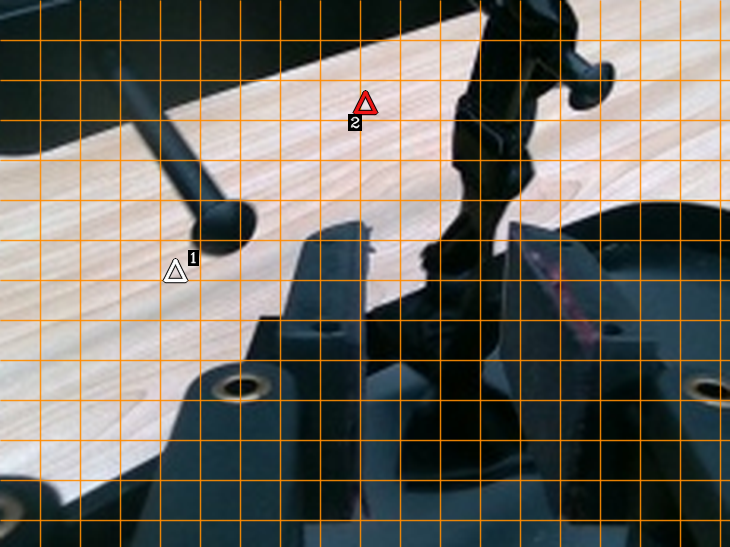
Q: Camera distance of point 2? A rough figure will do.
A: Around 38 centimetres.
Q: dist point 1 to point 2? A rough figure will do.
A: About 15 centimetres, straight-line.
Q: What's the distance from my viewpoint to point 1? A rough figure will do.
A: Looks like 32 centimetres.
